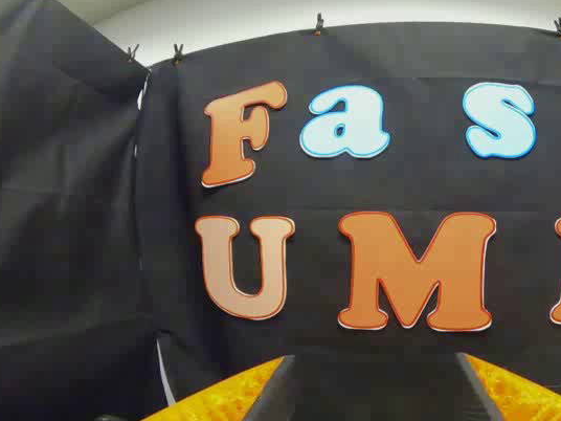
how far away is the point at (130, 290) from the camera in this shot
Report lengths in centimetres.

104.2 centimetres

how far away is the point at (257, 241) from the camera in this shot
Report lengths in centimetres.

92.4 centimetres

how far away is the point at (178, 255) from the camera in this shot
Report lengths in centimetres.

111.4 centimetres

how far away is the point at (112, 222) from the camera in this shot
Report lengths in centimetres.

103.2 centimetres

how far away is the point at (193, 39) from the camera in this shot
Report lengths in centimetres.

130.6 centimetres

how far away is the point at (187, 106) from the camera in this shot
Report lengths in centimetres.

118.4 centimetres

